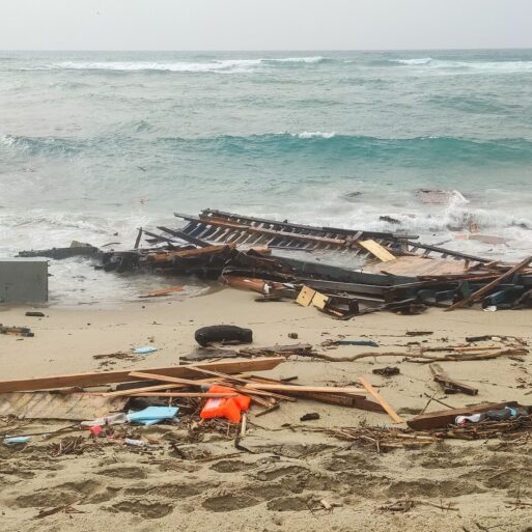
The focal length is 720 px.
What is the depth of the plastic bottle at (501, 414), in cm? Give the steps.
Endpoints: (484, 417), (518, 412)
Actual size ≈ 26.1 cm
Size in pixels = √((518 - 484)² + (417 - 412)²) = 34 px
Depth = focal length · actual size / size in pixels = 720 · 26.1 / 34 = 552.7 cm
